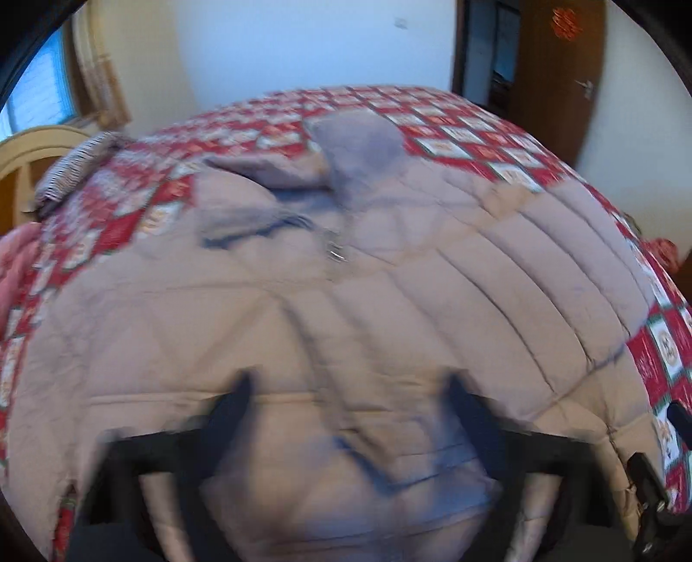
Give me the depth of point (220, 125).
Approximately 60 cm.
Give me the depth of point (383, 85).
Approximately 88 cm.
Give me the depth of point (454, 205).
Approximately 25 cm.
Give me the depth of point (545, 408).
Approximately 12 cm.
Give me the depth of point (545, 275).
Approximately 17 cm.
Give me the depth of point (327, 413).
Approximately 13 cm.
